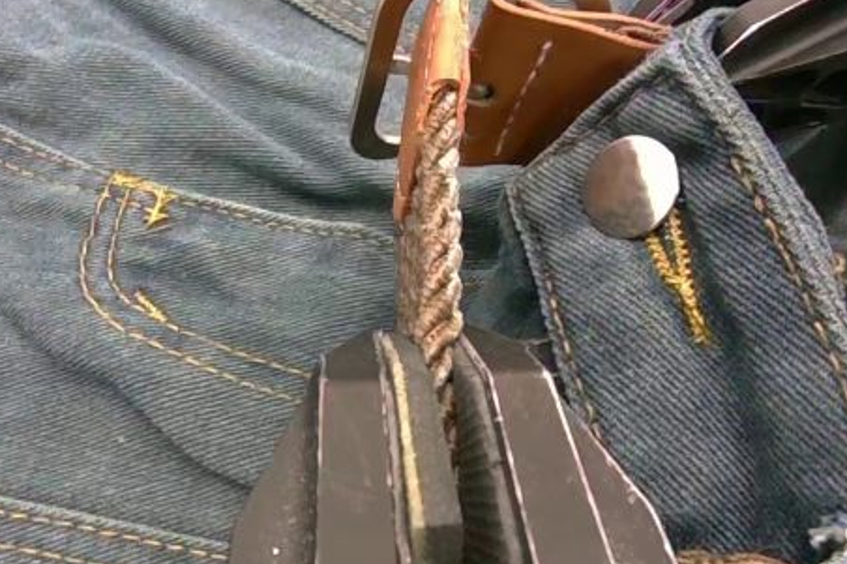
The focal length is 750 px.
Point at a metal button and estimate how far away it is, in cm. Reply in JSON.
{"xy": [632, 182], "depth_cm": 11.4}
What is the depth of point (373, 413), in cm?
7.2
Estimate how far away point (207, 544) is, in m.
0.150
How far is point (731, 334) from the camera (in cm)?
10.3
